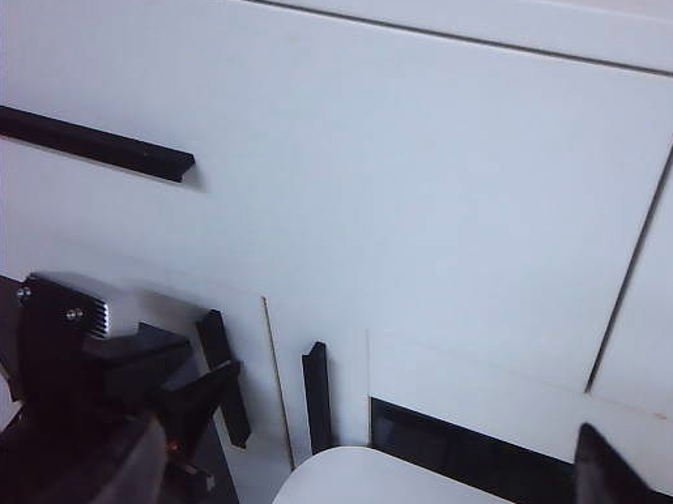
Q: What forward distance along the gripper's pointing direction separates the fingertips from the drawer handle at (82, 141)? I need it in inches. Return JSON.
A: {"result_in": 9}
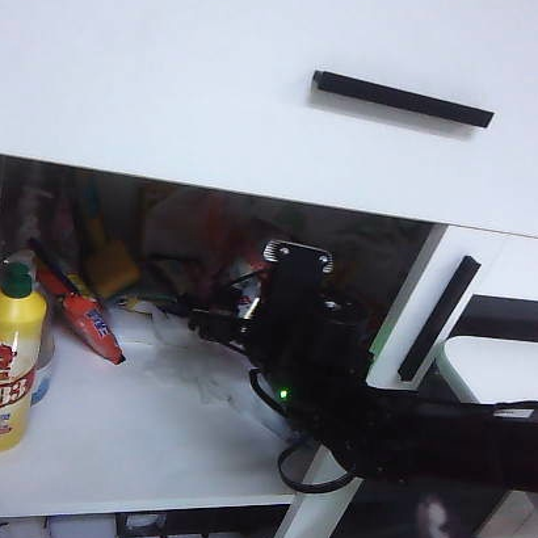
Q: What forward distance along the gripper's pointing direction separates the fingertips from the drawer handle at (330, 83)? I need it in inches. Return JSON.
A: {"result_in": 14}
